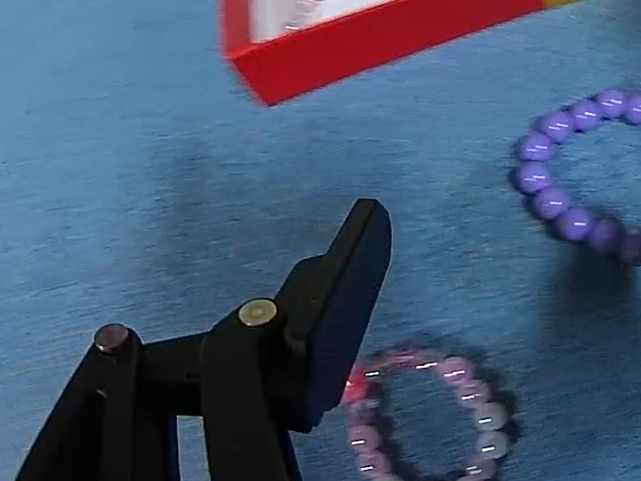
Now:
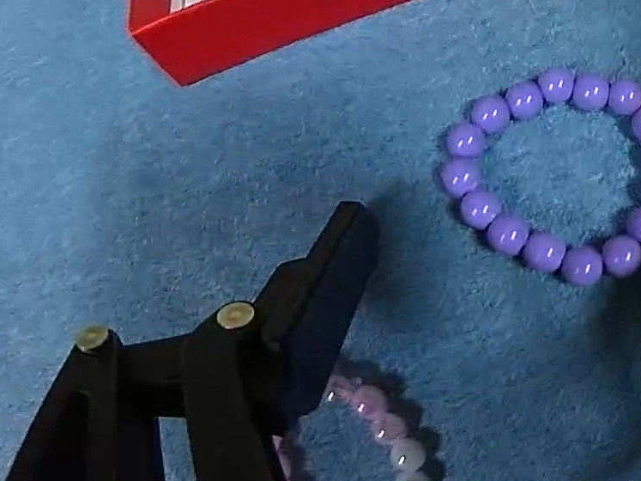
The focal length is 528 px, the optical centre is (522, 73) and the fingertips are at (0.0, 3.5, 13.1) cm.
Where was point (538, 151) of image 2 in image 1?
[595, 155]
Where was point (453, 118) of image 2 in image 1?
[523, 131]
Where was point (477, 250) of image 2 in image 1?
[548, 238]
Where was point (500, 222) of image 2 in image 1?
[568, 213]
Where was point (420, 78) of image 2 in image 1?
[492, 98]
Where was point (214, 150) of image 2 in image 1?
[303, 163]
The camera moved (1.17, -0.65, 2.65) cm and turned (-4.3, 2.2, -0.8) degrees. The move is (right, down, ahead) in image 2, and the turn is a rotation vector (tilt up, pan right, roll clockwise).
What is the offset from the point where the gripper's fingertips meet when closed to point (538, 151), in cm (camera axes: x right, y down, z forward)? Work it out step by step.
Match in image 1: (595, 155)
Lens distortion: small
Without the rotation = (595, 155) rotated by (4.3, -2.2, 0.8) degrees = (573, 115)
Parallax in y = 115 − 151 = -36 px
Pixels from centre = 115 − 73 = 42 px
Depth = (focal length × move down − pixels from centre × move ahead) ÷ parallax = (528 × (-0.65) − 42 × 2.65) ÷ (-36) = (-343.2 − 111.3) ÷ (-36) = -454.5 ÷ (-36) = 12.6 cm
Right of the camera = (x − centre x) × depth ÷ focal length = (538 − 522) × 12.6 ÷ 528 = 0.4 cm
Down from the camera = (y − centre y) × depth ÷ focal length = (151 − 73) × 12.6 ÷ 528 = 1.9 cm
From the fingertips = (right, down, depth) − fingertips = (0.4, 1.9, 12.6) − (0.0, 3.5, 13.1) = (0.4, -1.6, -0.5) cm
Between the fingers? maybe
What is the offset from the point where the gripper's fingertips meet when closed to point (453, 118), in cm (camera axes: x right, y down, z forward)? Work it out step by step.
Match in image 1: (523, 131)
Lens distortion: small
Without the rotation = (523, 131) rotated by (4.3, -2.2, 0.8) degrees = (502, 91)
Parallax in x = 502 − 453 = 49 px
Pixels from centre = 502 − 522 = -20 px
Depth = (focal length × move right − pixels from centre × move ahead) ÷ parallax = (528 × 1.17 − (-20) × 2.65) ÷ 49 = (617.76 − (-53)) ÷ 49 = 670.76 ÷ 49 = 13.7 cm
Right of the camera = (x − centre x) × depth ÷ focal length = (453 − 522) × 13.7 ÷ 528 = -1.8 cm
Down from the camera = (y − centre y) × depth ÷ focal length = (118 − 73) × 13.7 ÷ 528 = 1.2 cm
From the fingertips = (right, down, depth) − fingertips = (-1.8, 1.2, 13.7) − (0.0, 3.5, 13.1) = (-1.8, -2.3, 0.6) cm
Between the fingers? no
